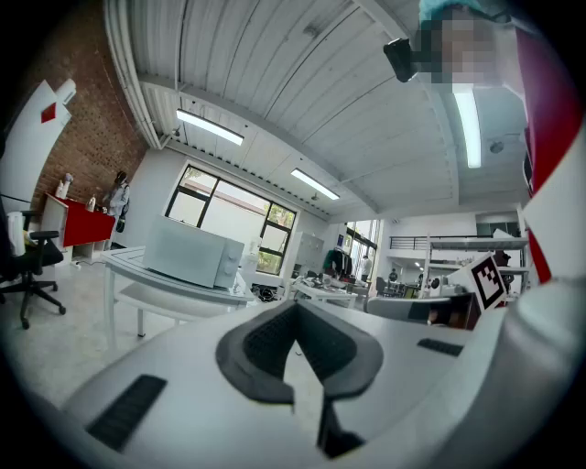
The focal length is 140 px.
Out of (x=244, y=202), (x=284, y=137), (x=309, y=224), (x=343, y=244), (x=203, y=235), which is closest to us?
(x=203, y=235)

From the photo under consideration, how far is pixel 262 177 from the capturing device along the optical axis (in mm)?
3546

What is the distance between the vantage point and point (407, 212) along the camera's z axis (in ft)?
8.810

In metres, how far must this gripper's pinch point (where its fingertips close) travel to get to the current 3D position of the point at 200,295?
0.640

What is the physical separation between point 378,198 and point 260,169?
2.945m

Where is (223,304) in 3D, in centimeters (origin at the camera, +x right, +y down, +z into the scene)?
(-33.9, 34.9, 58.9)

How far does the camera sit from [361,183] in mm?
2638

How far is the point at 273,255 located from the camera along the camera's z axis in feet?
13.870

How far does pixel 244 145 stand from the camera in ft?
7.930

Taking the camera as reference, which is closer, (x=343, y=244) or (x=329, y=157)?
(x=329, y=157)

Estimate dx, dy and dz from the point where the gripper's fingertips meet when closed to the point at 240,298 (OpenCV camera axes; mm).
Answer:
(-266, 264, 502)

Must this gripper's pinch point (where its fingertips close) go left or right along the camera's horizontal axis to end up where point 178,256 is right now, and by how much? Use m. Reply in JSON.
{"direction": "left", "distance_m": 0.515}

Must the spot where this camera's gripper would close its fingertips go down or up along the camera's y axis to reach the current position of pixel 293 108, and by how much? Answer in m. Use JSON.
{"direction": "up", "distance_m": 1.726}

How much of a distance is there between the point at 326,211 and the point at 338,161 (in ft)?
8.305

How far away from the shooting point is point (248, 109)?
1582 mm

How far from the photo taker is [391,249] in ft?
19.071

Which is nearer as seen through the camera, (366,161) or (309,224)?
(366,161)

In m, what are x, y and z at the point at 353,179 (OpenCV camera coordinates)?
(1.237, -1.090, 2.605)

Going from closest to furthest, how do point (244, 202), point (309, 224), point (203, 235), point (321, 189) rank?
1. point (203, 235)
2. point (321, 189)
3. point (244, 202)
4. point (309, 224)

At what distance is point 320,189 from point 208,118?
8.140 ft

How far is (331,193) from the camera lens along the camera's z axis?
2725 millimetres

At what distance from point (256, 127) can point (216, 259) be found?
79.50 inches

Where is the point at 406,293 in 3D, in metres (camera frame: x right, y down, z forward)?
(3.683, 1.972, 3.541)

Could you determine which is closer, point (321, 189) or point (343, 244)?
point (321, 189)

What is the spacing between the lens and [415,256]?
507.3 centimetres

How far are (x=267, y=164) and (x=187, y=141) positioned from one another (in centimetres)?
206.6

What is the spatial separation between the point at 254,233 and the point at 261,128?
8.992ft
